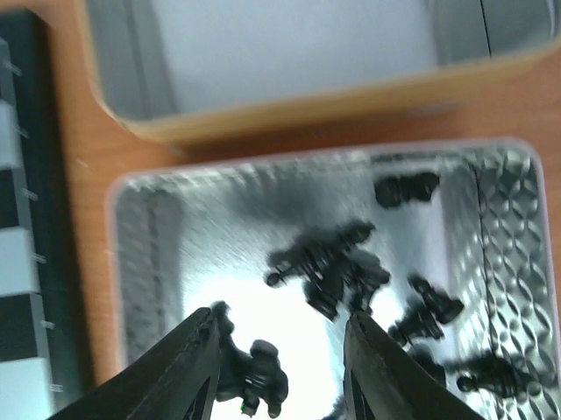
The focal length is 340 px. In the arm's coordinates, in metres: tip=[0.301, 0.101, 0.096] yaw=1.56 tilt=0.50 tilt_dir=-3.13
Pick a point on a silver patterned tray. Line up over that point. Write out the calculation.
Silver patterned tray: at (199, 229)
Spot straight below the gripper: (288, 274)
Error right in the image ≈ -0.046 m
Error up in the image ≈ 0.024 m
Image right, in the arm's axes = (cos(yaw), sin(yaw)) = (cos(1.56), sin(1.56)) = (0.011, 1.000)
Image up, in the arm's axes = (-sin(yaw), cos(yaw)) = (-1.000, 0.011)
Move = error right × image right + error up × image up = -0.046 × (0.011, 1.000) + 0.024 × (-1.000, 0.011) = (-0.025, -0.046) m
New position = tip + move = (0.301, 0.101) + (-0.025, -0.046) = (0.276, 0.055) m
Length of the move = √((-0.025)² + (-0.046)²) = 0.052 m
Lined up already (within 0.02 m)? 0.052 ≥ 0.02, so no
